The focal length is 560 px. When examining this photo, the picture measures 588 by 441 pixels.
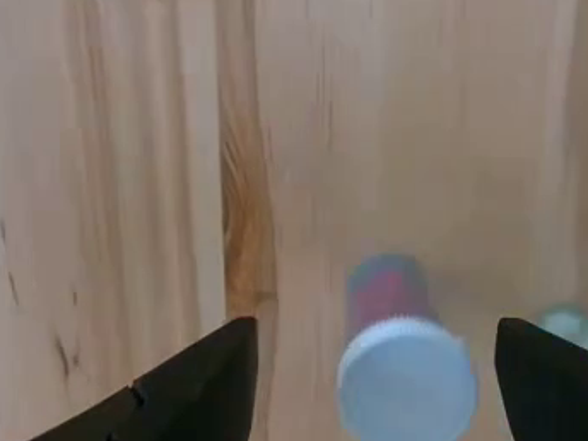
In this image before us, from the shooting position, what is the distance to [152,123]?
0.162 metres

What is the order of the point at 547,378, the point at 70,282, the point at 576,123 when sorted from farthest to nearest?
the point at 70,282, the point at 576,123, the point at 547,378

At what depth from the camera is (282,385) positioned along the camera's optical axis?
0.572ft

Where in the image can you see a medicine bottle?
(404, 371)

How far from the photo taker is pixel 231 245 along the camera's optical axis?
16.7 cm

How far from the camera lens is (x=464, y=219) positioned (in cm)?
16.0

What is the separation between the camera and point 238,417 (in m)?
0.089

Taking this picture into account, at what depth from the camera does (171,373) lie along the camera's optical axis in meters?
0.078

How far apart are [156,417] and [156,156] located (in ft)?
0.356

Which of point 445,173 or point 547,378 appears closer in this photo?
point 547,378

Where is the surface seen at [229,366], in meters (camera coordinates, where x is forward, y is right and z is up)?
(0.085, -0.010, -0.022)

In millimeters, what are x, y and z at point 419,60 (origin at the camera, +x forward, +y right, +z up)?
(153, 35, 44)

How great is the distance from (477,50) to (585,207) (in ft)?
0.183

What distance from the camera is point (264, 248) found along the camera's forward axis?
0.546 ft

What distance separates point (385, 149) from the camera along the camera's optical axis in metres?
0.158

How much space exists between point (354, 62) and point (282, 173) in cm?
3.7

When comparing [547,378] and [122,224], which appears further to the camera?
[122,224]

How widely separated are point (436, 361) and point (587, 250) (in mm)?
87
